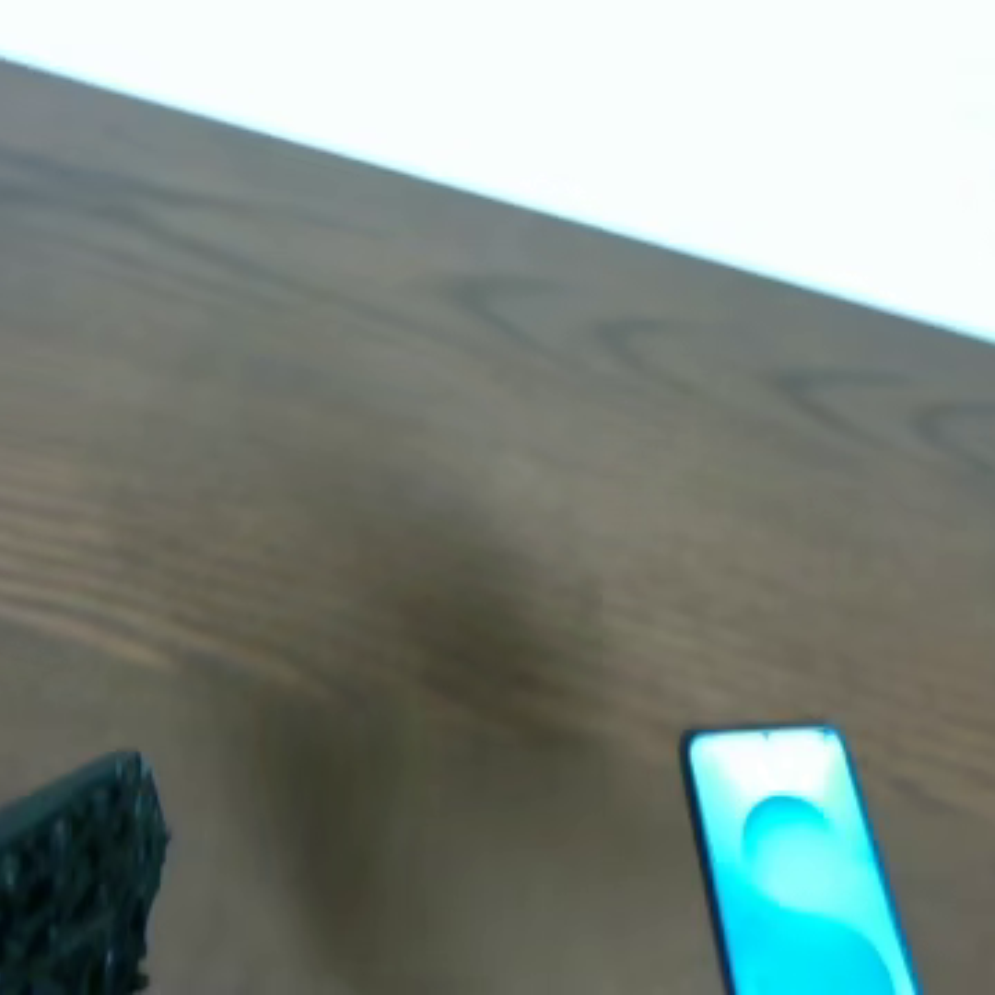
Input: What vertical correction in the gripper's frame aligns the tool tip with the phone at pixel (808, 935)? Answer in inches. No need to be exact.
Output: down by 9
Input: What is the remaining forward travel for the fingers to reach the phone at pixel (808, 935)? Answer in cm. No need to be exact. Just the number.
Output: 16
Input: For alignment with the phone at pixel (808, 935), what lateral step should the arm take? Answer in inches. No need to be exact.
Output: right by 3
